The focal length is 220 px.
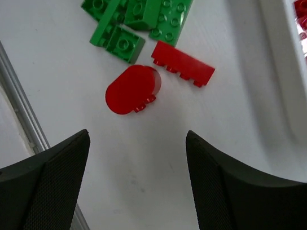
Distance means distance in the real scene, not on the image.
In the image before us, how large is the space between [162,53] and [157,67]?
0.035 meters

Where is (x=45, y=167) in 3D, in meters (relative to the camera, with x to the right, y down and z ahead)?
(-0.042, 0.021, 0.085)

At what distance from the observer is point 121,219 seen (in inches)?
12.01

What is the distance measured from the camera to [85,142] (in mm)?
139

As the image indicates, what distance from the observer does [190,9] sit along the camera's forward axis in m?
0.238

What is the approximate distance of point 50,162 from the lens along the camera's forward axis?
3.52 inches

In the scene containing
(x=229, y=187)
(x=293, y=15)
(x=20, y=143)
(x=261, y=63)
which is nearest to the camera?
(x=229, y=187)

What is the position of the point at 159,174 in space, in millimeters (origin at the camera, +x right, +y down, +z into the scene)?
(8, 74, 279)

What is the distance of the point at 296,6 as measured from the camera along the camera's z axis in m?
0.198

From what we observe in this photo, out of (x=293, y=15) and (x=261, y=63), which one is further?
(x=261, y=63)

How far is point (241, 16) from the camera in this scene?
227 millimetres

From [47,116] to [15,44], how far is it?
4.44 inches

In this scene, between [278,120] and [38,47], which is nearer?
[278,120]

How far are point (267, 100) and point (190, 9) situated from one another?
0.422ft

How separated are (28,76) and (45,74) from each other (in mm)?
30

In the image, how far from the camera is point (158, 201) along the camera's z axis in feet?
0.937

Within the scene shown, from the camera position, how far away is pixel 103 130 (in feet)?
0.950
